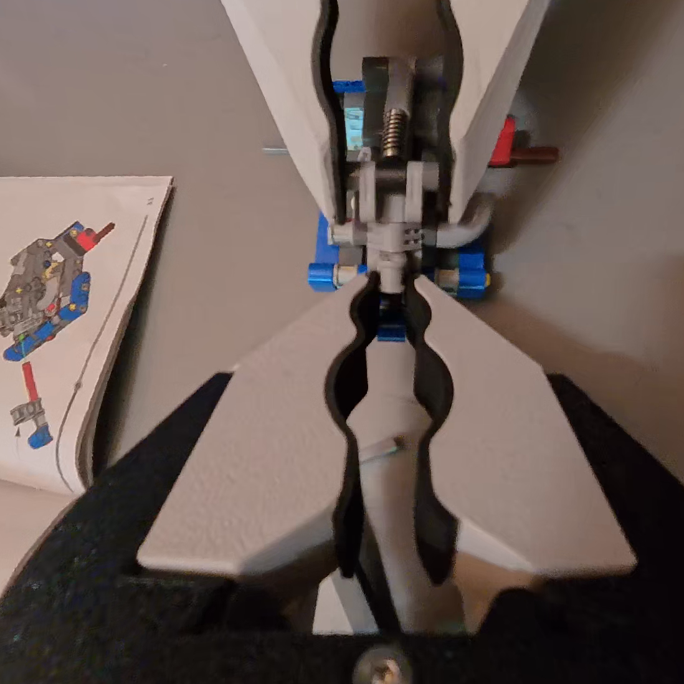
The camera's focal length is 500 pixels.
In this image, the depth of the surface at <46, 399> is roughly 19.9cm.
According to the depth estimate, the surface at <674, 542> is 6.3cm from the camera.
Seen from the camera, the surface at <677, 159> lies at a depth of 15.3cm.
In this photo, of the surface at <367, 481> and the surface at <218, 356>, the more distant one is the surface at <218, 356>.
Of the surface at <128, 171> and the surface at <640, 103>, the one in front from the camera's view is the surface at <640, 103>.
